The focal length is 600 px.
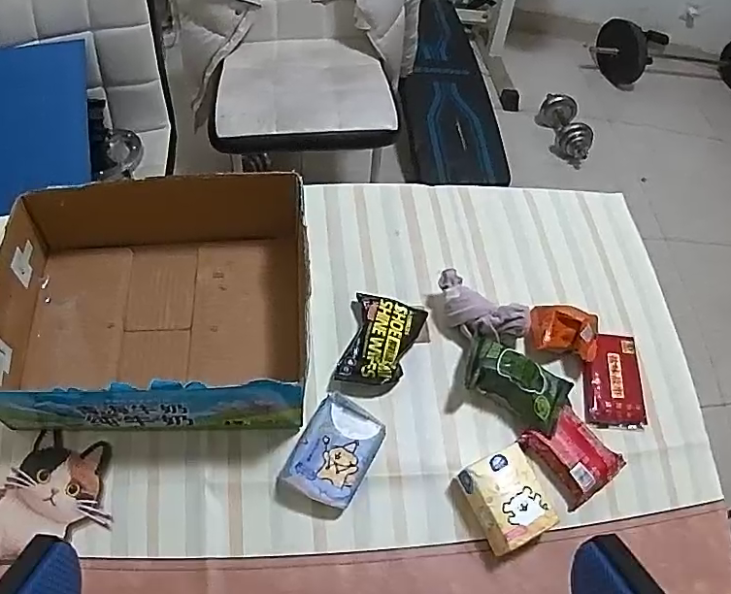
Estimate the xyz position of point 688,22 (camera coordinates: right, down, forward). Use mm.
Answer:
(1527, -1326, 2289)

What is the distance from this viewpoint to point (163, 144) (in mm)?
1195

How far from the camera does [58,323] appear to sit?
0.610 metres

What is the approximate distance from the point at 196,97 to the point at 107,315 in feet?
3.313

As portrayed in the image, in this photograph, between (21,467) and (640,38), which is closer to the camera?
(21,467)

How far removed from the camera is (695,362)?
1.510 m

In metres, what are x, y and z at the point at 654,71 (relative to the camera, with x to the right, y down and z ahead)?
(1.319, -1.053, 2.346)

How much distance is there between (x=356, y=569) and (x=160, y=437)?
0.235 meters

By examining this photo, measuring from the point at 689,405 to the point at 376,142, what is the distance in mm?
885

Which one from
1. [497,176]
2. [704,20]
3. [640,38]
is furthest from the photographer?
[704,20]

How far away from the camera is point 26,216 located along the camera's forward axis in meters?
0.597

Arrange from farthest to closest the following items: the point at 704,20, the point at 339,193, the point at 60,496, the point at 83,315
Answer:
the point at 704,20 → the point at 339,193 → the point at 83,315 → the point at 60,496

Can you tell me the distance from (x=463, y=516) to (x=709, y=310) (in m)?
1.461

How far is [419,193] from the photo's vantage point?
771mm

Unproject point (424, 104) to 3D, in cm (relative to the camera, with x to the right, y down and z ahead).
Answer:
(18.4, -58.9, 174.1)

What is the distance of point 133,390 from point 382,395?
257 millimetres

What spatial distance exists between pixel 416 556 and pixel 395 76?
1.268m

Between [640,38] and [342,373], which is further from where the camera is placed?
[640,38]

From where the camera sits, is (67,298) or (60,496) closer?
(60,496)

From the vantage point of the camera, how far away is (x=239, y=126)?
1240 mm

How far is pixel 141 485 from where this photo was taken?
0.530m

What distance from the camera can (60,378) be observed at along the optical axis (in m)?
0.574

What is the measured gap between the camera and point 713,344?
155.5 centimetres
